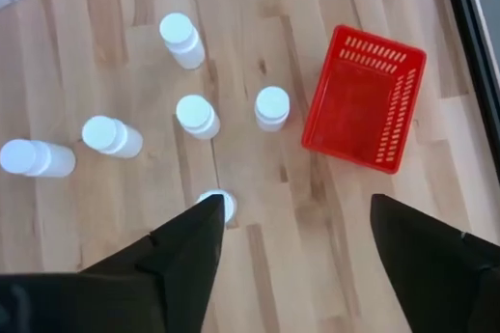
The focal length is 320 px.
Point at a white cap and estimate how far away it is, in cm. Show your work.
Location: (177, 29)
Endpoints: (166, 15), (188, 45)
Apparent size = √((188 - 166)² + (45 - 15)²) = 37 px
Physical size ≈ 4.0 cm
Depth = focal length × physical size / apparent size = 320 × 4.0 / 37 = 34.6 cm
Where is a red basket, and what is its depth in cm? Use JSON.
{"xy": [359, 117], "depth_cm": 41.3}
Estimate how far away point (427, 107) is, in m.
0.418
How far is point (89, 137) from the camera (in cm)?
32.6
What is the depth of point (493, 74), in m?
0.410
